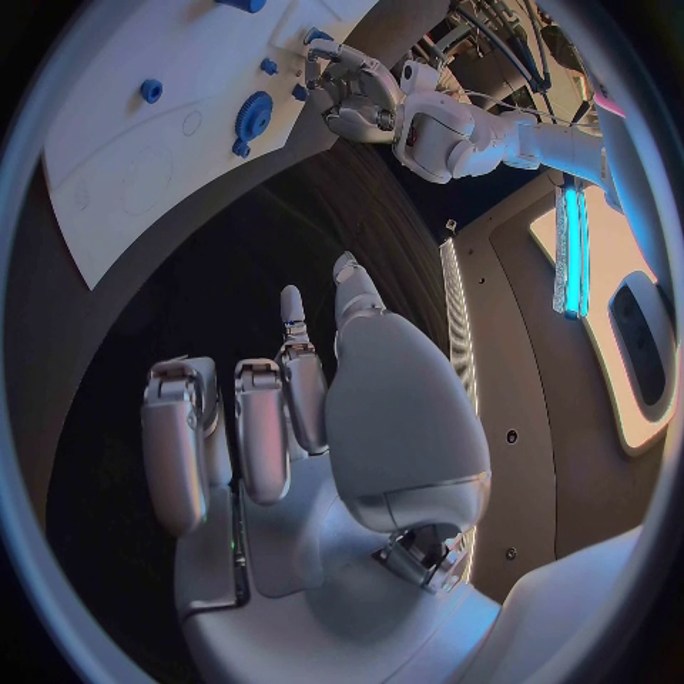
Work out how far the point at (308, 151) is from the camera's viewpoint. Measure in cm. approx. 47.4 centimeters
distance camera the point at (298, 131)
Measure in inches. approx. 13.2 inches
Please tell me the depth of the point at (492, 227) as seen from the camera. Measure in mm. approx. 1912 millimeters
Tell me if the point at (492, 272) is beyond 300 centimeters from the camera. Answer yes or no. no
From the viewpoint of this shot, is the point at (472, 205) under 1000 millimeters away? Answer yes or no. no
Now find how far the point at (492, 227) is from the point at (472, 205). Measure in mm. approx. 520 millimeters
